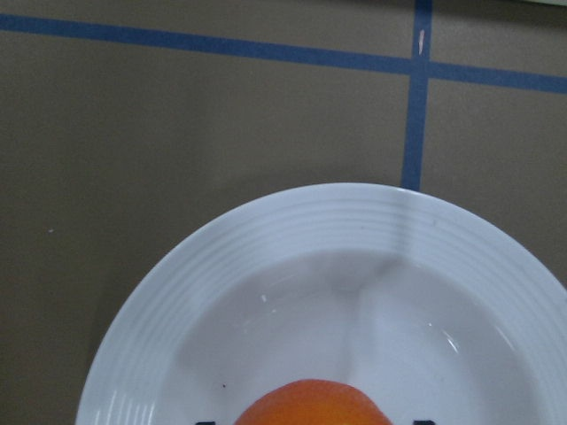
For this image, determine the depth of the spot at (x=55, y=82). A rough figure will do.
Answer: approx. 22 cm
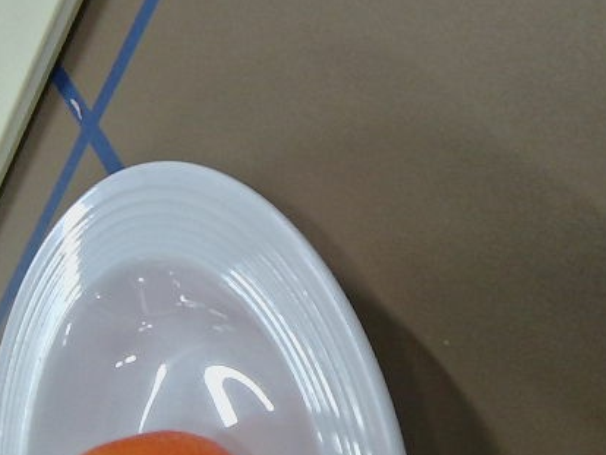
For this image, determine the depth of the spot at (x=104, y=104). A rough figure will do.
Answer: approx. 31 cm
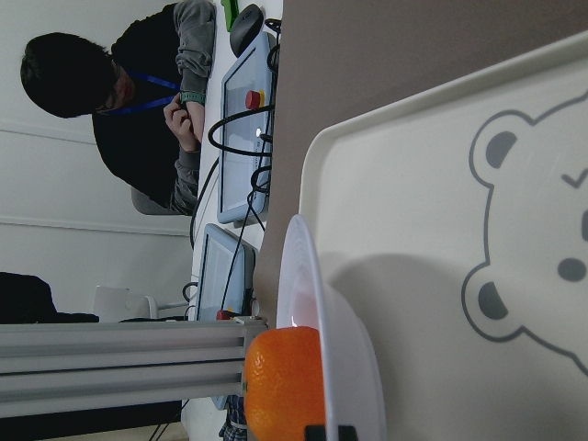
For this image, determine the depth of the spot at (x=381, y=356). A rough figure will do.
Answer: approx. 26 cm
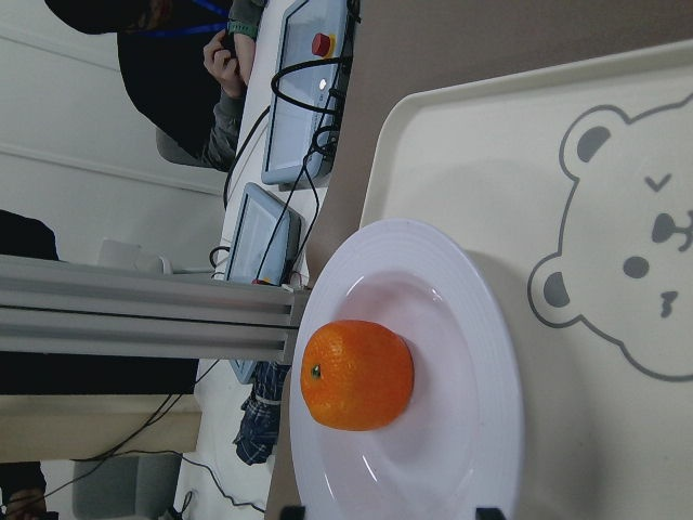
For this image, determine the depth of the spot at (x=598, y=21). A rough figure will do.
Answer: approx. 28 cm
